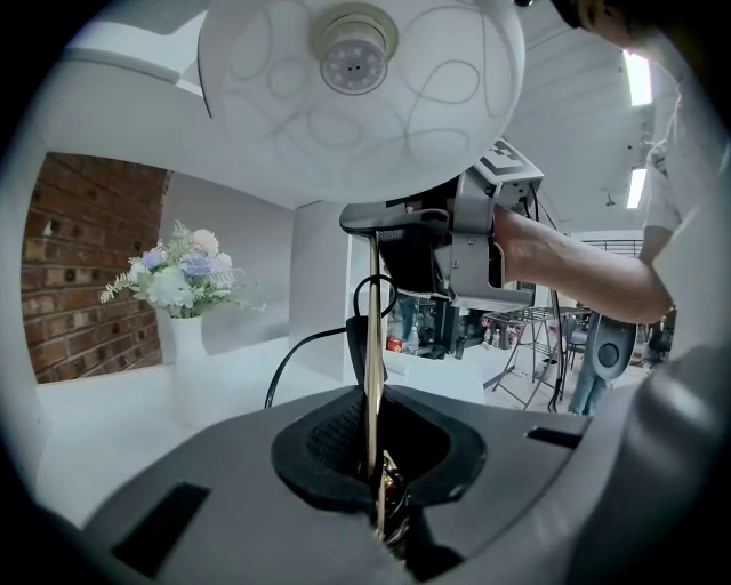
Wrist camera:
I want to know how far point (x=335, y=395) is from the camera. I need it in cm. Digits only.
8.7
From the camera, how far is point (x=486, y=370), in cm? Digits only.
150.6
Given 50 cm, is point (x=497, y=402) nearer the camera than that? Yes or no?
No
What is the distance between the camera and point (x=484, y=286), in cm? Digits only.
10.3
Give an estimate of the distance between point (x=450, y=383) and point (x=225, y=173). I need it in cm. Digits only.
77.4
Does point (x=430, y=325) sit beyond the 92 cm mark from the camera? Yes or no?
Yes
